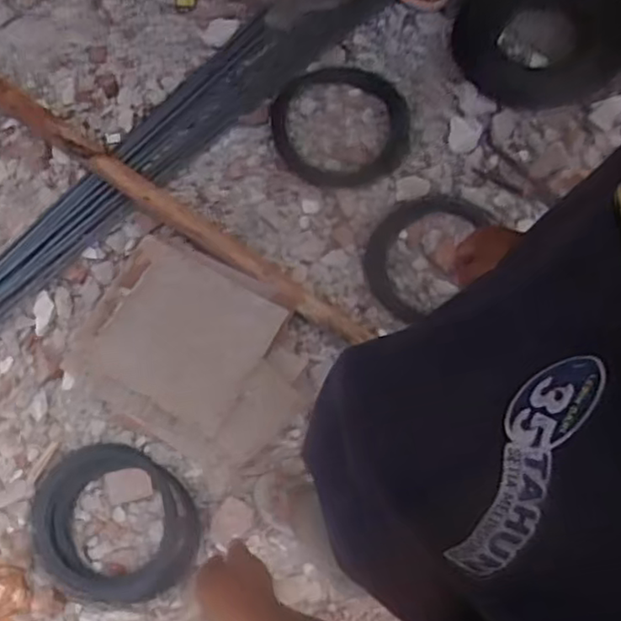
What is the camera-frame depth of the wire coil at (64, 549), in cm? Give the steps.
Edges: (29, 527), (202, 528)
Actual size parallel to the image plane ≈ 37.5 cm
Size in pixels = sqrt((202 - 29)^2 + (528 - 527)^2) = 173 px
Focal length ≈ 660 px
Distance from the camera = focal length * actual size / size in pixels = 660 * 37.5 / 173 = 143.1 cm
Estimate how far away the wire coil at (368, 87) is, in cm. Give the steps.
Edges: (270, 127), (410, 127)
Actual size parallel to the image plane ≈ 31.0 cm
Size in pixels = 410 - 270 = 140 px
Distance from the camera = focal length * actual size / size in pixels = 660 * 31.0 / 140 = 146.1 cm
